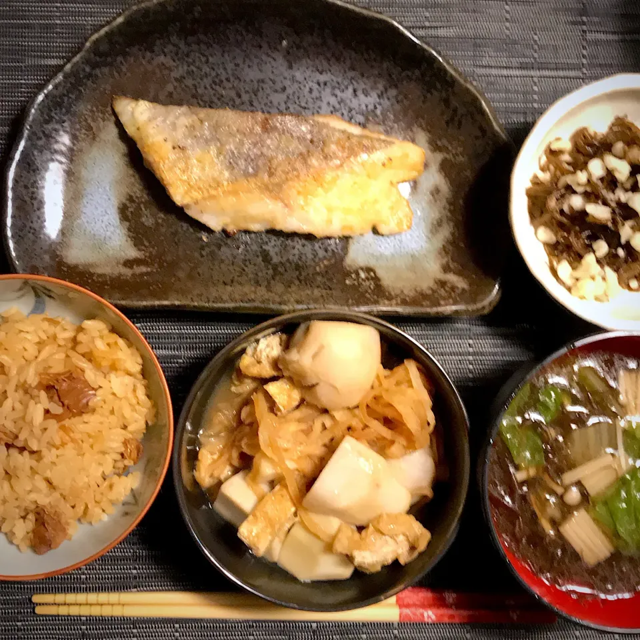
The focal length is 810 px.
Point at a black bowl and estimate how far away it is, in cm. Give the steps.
Pixel: (269, 572)
Endpoints: (184, 516), (467, 444)
Size in pixels = sqrt((467 - 184)^2 + (516 - 444)^2) = 292 px
Actual size: about 12.0 cm
Depth = focal length * actual size / size in pixels = 810 * 12.0 / 292 = 33.3 cm
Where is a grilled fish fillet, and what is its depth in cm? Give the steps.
Pixel: (273, 169)
Endpoints: (127, 131), (404, 198)
Size in pixels = sqrt((404 - 127)^2 + (198 - 131)^2) = 285 px
Actual size: about 12.5 cm
Depth = focal length * actual size / size in pixels = 810 * 12.5 / 285 = 35.5 cm
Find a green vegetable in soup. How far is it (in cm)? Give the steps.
Pixel: (522, 443)
Endpoints: (504, 417), (539, 466)
Size in pixels = sqrt((539 - 504)^2 + (466 - 417)^2) = 60 px
Actual size: about 2.5 cm
Depth = focal length * actual size / size in pixels = 810 * 2.5 / 60 = 33.8 cm
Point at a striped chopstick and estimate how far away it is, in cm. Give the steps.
Pixel: (267, 611)
Endpoints: (35, 603), (551, 615)
Size in pixels = sqrt((551 - 35)^2 + (615 - 603)^2) = 516 px
Actual size: about 22.5 cm
Depth = focal length * actual size / size in pixels = 810 * 22.5 / 516 = 35.3 cm
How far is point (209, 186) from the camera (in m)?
0.35
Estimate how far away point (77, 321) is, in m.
0.35
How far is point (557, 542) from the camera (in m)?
0.34
